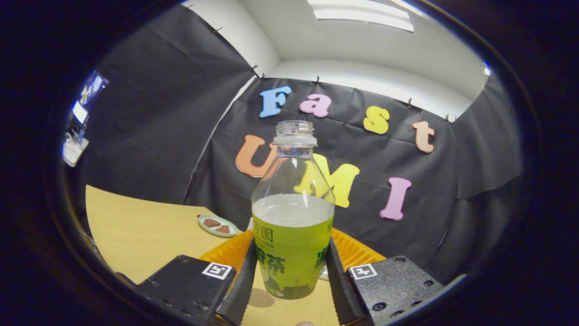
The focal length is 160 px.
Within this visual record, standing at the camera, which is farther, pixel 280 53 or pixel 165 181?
pixel 280 53

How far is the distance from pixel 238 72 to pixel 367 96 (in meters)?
1.119

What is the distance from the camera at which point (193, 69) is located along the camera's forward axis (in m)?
0.757

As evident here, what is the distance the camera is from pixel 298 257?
0.090 meters

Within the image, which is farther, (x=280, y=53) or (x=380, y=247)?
(x=280, y=53)

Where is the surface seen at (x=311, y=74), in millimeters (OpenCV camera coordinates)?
(212, -1040, 1322)

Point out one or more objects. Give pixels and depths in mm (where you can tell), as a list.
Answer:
- wooden table [141, 230]
- orange ridged tray [355, 252]: 87 mm
- small pale plate [218, 226]: 647 mm
- flat brownish disc [260, 297]
- clear bottle [292, 220]

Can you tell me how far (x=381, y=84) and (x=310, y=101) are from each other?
2.418 feet

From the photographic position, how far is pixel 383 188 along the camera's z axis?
743 millimetres

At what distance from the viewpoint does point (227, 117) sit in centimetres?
113.0

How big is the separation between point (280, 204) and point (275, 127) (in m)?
0.998

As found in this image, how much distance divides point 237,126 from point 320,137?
2.020 ft

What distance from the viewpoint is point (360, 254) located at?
83 millimetres

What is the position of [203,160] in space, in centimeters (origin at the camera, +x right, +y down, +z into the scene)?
(-63.6, -2.1, 101.3)

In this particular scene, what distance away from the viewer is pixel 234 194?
88.9 centimetres

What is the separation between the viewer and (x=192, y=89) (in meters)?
0.833

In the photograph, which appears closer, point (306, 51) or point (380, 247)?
point (380, 247)

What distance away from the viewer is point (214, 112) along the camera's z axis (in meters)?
1.049
